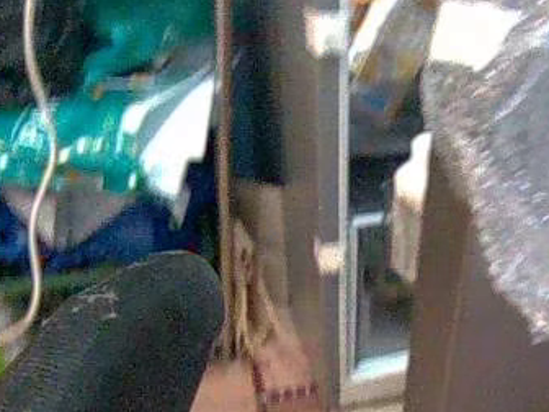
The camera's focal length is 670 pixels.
Q: The point at (490, 131) or the point at (397, 84), which one's closer?
a) the point at (490, 131)
b) the point at (397, 84)
A: a
Q: what depth is the point at (160, 31) at
a) 409 mm
b) 1836 mm
c) 867 mm
A: c
Q: Find the depth of the point at (85, 95).
a) 1807 mm
b) 824 mm
A: b
Q: how far the point at (490, 131) from the point at (397, 84)
a) 946 mm
b) 451 mm
c) 4161 mm
d) 1984 mm
A: b
Q: The point at (23, 143) — depth?
a) 123 mm
b) 228 mm
c) 782 mm
d) 422 mm
A: c
Q: Tell me the distance from the viewpoint to the point at (178, 56).
a) 567 mm
b) 885 mm
c) 363 mm
A: b
Q: depth of the point at (402, 77)
a) 804 mm
b) 244 mm
c) 1460 mm
d) 443 mm
A: a
